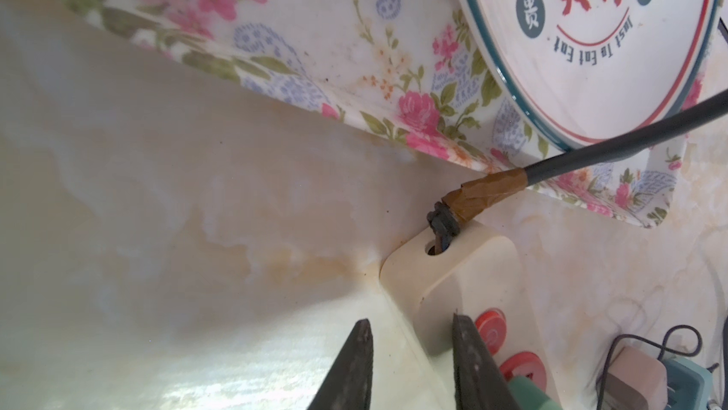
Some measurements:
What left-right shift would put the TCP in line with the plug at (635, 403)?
Right: 15.6 cm
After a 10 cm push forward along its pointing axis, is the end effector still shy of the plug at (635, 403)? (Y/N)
N
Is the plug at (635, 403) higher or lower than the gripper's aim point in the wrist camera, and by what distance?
Down: 13.1 cm
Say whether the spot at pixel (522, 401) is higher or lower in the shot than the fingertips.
Lower
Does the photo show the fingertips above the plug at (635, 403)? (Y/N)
Y
